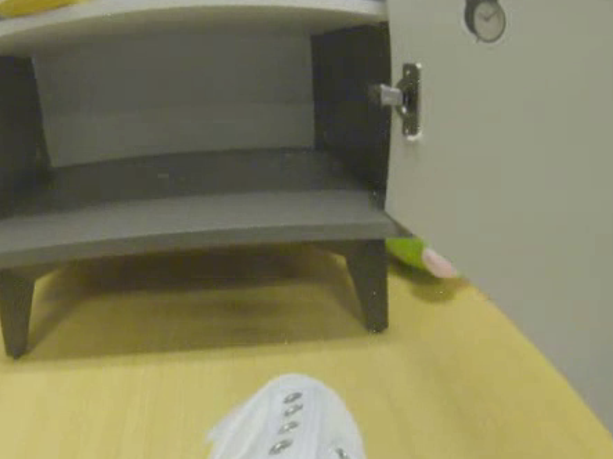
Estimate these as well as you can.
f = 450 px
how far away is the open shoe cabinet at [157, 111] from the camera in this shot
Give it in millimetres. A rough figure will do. 531
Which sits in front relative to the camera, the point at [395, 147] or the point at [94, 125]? point at [395, 147]
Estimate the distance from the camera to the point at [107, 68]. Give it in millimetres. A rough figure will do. 490
